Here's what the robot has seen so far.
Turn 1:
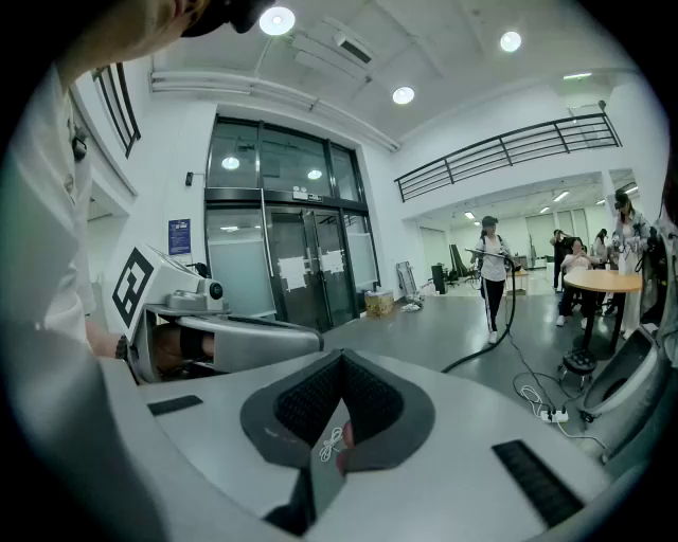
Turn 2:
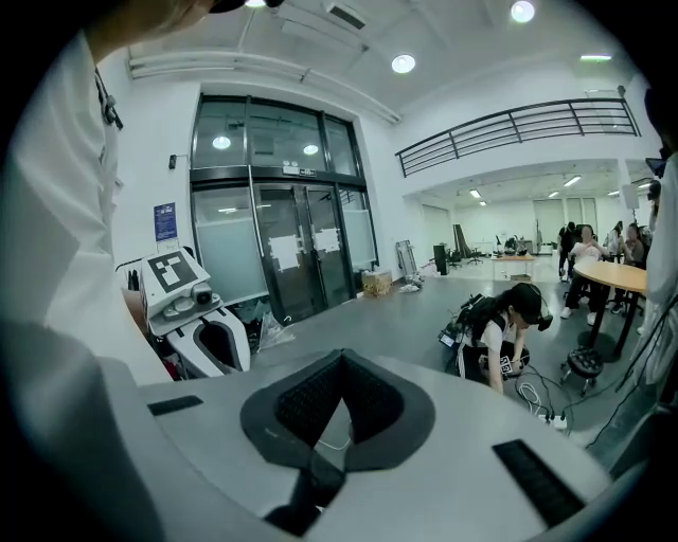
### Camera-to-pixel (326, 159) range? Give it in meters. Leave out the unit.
2.94

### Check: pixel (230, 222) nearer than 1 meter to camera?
no

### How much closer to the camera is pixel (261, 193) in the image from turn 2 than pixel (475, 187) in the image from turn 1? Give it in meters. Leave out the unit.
0.54

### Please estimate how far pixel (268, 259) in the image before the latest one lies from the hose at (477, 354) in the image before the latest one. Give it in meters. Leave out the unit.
3.10

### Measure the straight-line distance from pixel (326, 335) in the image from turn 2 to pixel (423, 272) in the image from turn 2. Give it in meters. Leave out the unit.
3.29

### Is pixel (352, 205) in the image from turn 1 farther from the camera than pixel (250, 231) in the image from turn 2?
yes

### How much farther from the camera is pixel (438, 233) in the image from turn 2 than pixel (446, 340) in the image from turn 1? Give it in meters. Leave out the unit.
3.60

